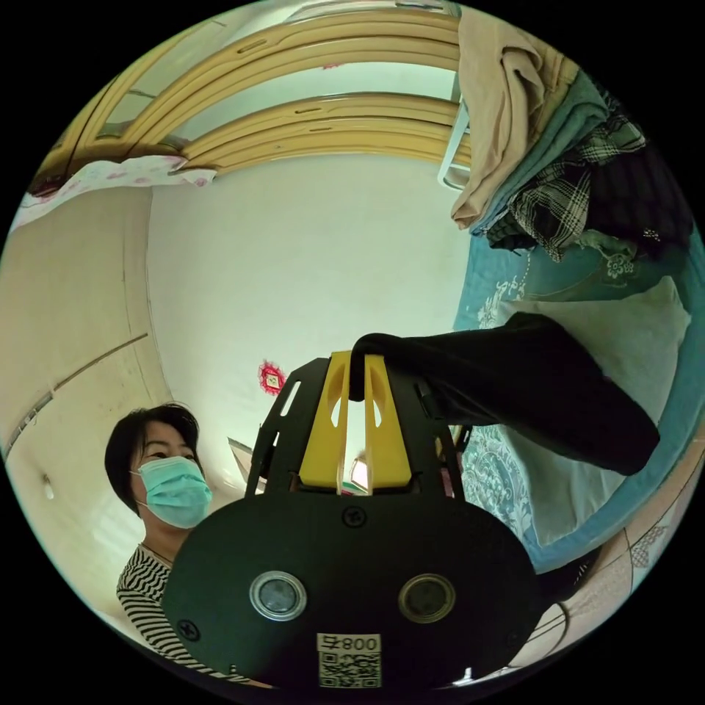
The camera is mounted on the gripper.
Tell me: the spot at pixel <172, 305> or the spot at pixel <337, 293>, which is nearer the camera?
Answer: The spot at pixel <337, 293>, it seems.
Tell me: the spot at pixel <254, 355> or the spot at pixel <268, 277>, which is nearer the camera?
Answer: The spot at pixel <268, 277>, it seems.
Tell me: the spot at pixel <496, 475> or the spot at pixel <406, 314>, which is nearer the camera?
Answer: The spot at pixel <496, 475>, it seems.
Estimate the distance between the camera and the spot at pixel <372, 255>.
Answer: I'd say 798 mm.
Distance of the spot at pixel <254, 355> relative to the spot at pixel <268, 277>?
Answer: Best guess: 481 mm.
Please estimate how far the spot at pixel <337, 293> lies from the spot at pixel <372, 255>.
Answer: Roughly 229 mm in a straight line.
